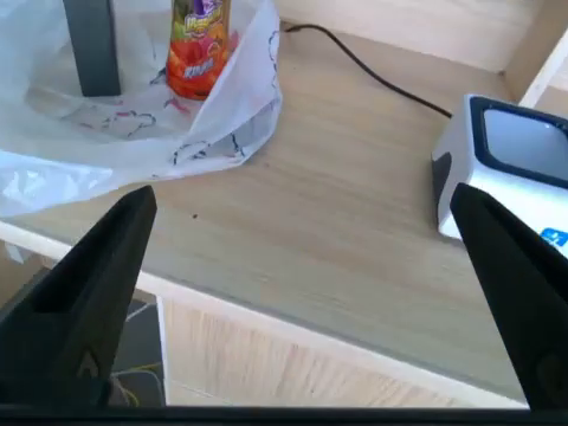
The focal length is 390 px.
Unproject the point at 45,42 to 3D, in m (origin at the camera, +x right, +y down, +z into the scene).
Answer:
(-0.200, -0.144, 0.318)

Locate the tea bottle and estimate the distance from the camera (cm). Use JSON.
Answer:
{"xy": [197, 53], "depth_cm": 32.2}

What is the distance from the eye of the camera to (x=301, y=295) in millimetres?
213

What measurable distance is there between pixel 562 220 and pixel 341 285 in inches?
5.69

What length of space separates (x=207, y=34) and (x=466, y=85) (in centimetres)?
29.3

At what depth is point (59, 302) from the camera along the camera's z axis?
79 millimetres

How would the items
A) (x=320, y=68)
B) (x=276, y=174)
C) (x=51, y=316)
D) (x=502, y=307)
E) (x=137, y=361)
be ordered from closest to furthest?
(x=51, y=316)
(x=502, y=307)
(x=276, y=174)
(x=320, y=68)
(x=137, y=361)

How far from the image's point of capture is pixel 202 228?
0.762ft

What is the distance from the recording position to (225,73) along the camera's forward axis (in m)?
0.289

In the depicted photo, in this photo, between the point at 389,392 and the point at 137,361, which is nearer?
the point at 389,392

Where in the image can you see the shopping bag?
(43, 130)

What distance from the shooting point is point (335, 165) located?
0.301 meters

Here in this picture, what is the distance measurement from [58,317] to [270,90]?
28.3cm

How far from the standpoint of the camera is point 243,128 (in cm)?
29.0

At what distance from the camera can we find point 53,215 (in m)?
0.216

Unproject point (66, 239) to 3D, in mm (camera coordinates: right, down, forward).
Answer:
(-120, 15, 210)

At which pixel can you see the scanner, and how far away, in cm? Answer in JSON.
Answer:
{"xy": [522, 167], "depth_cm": 25.2}

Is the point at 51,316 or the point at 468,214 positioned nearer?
the point at 51,316

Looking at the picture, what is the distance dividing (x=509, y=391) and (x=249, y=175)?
0.648 feet

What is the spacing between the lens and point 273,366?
0.770ft
